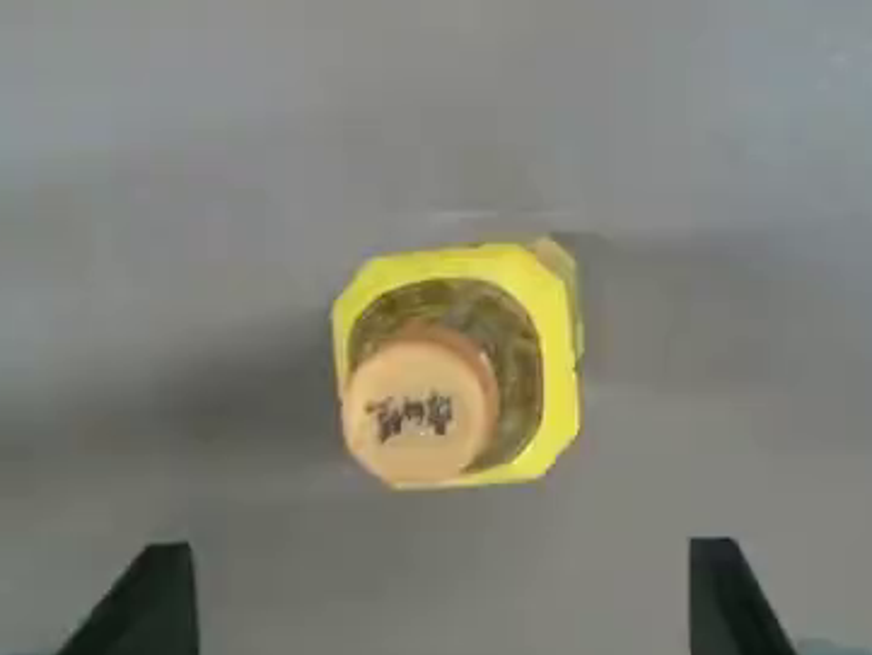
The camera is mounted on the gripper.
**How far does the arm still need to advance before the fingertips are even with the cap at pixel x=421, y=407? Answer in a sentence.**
That'd be 30 mm.

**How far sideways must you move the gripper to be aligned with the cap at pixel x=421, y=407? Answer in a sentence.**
That's 7 mm to the left.

